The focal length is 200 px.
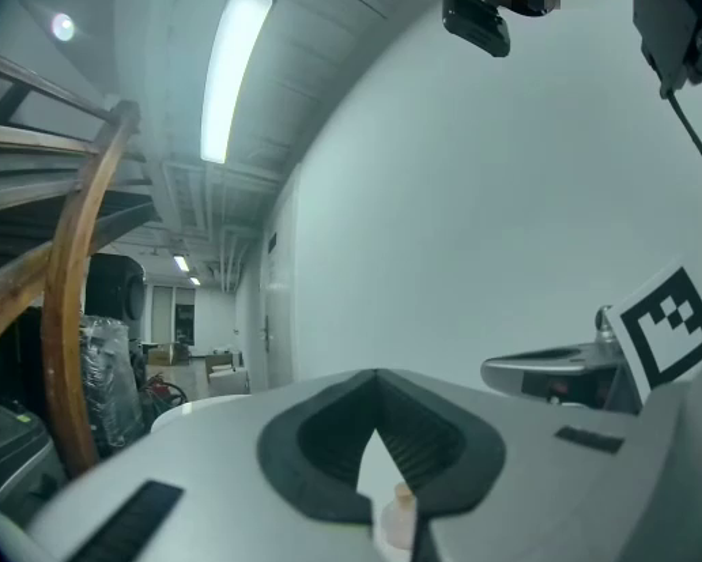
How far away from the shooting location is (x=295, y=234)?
1126 millimetres

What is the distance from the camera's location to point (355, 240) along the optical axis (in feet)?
2.05

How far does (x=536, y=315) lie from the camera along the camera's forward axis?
0.742 ft

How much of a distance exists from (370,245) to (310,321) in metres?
0.48

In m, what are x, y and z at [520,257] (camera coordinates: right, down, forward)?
(0.254, -0.033, 0.249)

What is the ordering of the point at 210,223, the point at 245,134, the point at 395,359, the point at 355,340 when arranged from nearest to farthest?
the point at 395,359
the point at 355,340
the point at 245,134
the point at 210,223

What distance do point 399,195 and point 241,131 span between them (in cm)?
152.0

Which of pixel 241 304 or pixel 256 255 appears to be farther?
pixel 241 304

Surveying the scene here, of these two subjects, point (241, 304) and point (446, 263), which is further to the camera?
point (241, 304)

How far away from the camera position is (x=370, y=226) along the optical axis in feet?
1.85

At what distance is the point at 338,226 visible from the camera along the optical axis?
2.382 ft

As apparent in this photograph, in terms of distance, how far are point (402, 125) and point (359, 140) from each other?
0.22m

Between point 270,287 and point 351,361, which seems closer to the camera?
point 351,361

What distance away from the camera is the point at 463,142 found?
32.5 centimetres

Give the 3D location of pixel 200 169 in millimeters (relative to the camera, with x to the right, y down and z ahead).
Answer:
(-1213, -867, 1333)

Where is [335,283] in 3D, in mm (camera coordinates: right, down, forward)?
(-55, 10, 713)

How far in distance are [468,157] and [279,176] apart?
1571mm

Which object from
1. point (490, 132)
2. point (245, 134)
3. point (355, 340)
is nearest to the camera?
point (490, 132)

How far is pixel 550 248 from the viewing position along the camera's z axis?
0.21 meters

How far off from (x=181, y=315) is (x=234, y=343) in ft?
4.07

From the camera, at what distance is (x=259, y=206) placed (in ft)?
6.88

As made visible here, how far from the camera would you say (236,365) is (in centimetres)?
381.6

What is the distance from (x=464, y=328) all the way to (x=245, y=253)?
3324 mm
